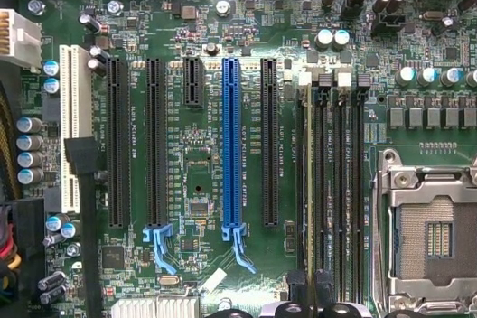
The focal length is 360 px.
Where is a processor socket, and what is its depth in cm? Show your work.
Location: (436, 255)
Endpoints: (439, 166), (439, 313)
Apparent span = 313 - 166 = 147 px
True span ≈ 8.3 cm
Depth = focal length × true span / apparent span = 360 × 8.3 / 147 = 20.3 cm
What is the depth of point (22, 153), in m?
0.186
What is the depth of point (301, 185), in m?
0.197
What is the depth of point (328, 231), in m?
0.198
